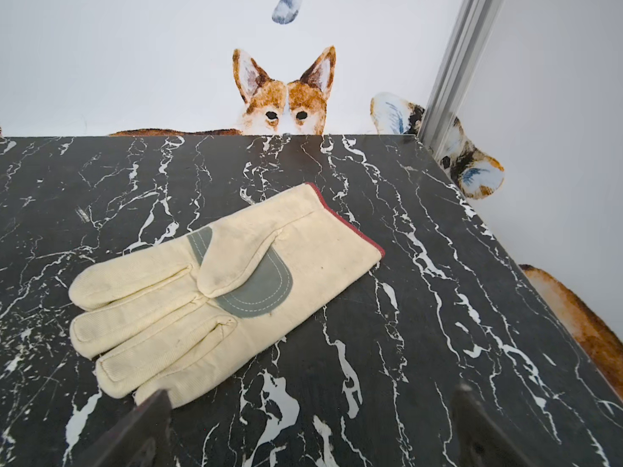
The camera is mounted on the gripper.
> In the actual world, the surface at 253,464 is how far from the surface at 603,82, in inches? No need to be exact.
Around 17 in
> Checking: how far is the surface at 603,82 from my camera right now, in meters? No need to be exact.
Around 0.28 m
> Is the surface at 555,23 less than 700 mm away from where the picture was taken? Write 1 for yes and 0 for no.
1
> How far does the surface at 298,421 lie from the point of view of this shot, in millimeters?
Around 190 mm
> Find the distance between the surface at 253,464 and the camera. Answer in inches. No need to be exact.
Around 7 in
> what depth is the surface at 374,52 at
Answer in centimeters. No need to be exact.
Around 42 cm
